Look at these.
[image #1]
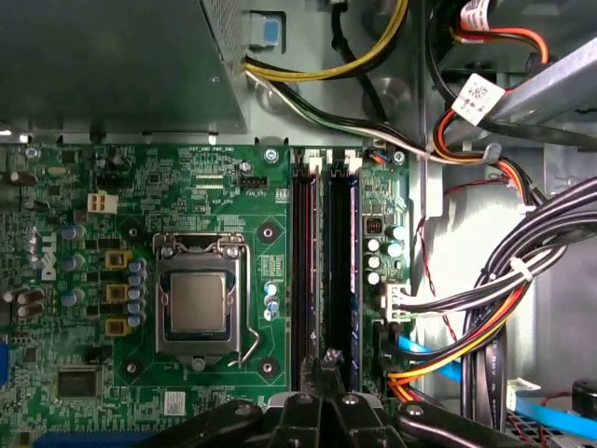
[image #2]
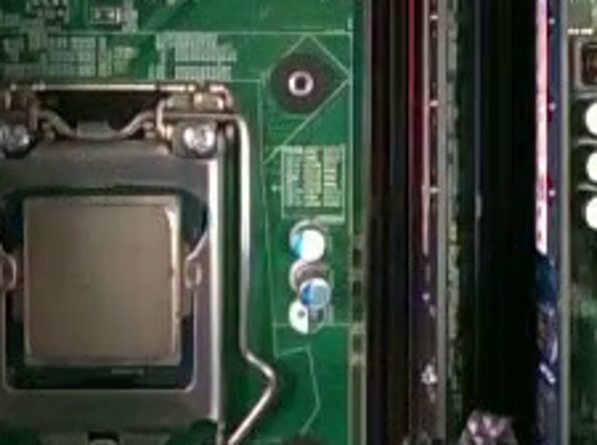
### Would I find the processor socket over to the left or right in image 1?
left

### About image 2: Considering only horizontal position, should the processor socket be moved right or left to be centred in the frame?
right

